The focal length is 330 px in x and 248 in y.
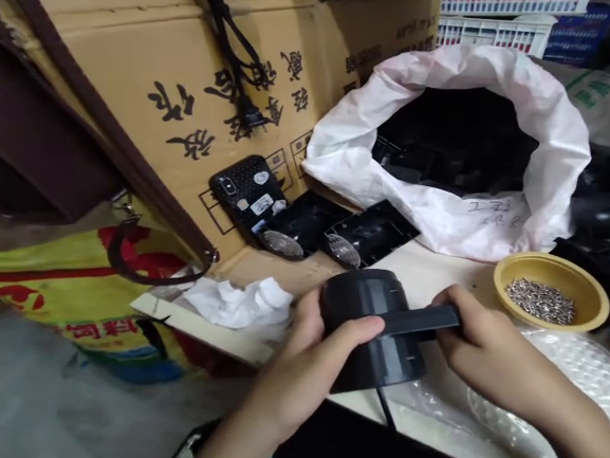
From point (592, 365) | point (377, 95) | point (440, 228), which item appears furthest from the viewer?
point (440, 228)

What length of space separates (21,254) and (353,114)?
52.3 cm

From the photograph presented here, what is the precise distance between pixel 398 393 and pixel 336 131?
0.385m

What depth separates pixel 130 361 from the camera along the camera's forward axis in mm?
916

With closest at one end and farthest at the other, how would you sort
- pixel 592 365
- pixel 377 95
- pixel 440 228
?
pixel 592 365, pixel 377 95, pixel 440 228

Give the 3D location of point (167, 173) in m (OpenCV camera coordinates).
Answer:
(-0.120, -0.067, 0.321)

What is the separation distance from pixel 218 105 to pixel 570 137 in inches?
14.57

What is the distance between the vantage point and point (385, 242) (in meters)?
0.435

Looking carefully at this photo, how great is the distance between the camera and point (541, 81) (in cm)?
27.8

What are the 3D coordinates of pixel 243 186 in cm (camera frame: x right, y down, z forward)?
(-6.7, -6.3, 38.4)

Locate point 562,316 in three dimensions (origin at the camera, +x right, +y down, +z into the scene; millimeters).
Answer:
(261, 121, 324)

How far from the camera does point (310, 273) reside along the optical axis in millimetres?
425

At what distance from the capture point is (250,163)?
38.2 cm

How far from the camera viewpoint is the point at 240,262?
44.9cm

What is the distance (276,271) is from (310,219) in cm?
9.7

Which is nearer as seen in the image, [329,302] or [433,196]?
[329,302]

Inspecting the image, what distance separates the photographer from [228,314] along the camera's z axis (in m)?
0.387

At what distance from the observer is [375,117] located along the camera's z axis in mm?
419

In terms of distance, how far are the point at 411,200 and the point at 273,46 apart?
0.304m

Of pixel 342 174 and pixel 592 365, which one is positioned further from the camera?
pixel 342 174

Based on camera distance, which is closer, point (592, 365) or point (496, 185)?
point (592, 365)

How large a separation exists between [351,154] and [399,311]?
0.923 ft

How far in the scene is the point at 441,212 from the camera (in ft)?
1.503
